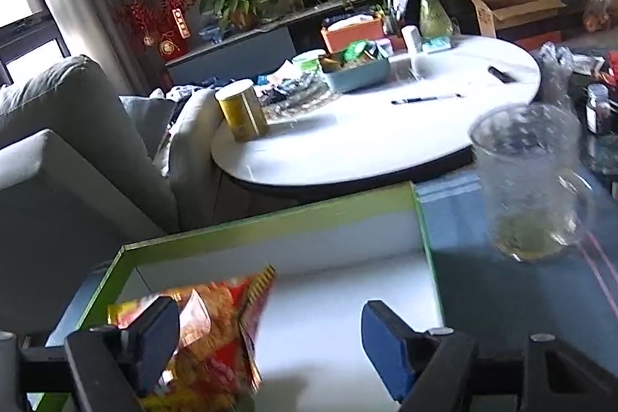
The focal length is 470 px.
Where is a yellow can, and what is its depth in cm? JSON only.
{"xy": [238, 102], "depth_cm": 89.0}
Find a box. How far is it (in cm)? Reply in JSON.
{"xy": [508, 5], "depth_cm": 181.6}
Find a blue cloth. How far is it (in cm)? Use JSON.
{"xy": [609, 298], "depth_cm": 23.7}
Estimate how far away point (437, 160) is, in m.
0.627
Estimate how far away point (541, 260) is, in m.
0.290
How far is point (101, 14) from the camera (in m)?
2.000
